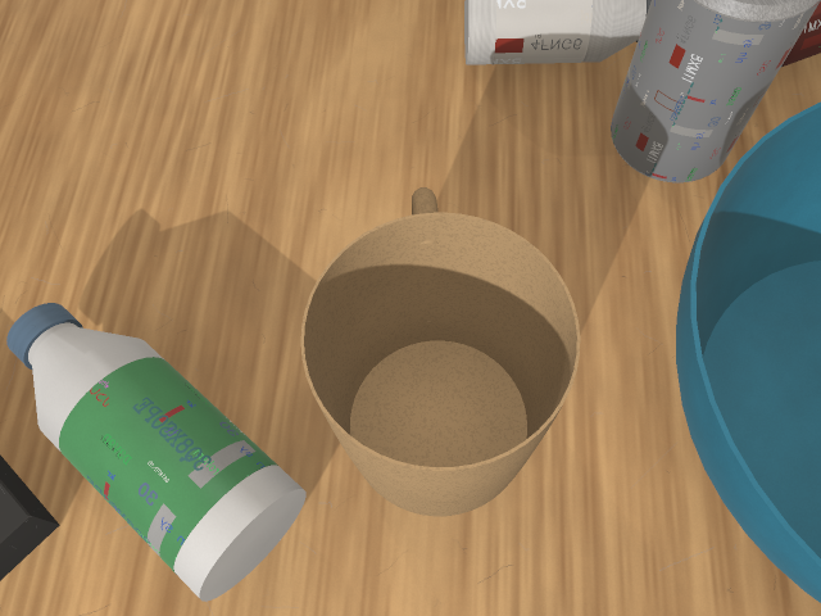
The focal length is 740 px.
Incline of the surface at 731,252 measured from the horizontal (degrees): 66
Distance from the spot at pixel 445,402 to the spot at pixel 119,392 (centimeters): 14.6
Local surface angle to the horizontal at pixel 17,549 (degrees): 90
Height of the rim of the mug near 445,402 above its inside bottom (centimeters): 11.1
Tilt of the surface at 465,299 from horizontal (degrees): 88
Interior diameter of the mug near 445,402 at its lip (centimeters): 9.2
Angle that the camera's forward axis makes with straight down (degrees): 25
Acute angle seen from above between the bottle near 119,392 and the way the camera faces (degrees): 45
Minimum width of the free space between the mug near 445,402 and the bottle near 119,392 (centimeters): 2.3
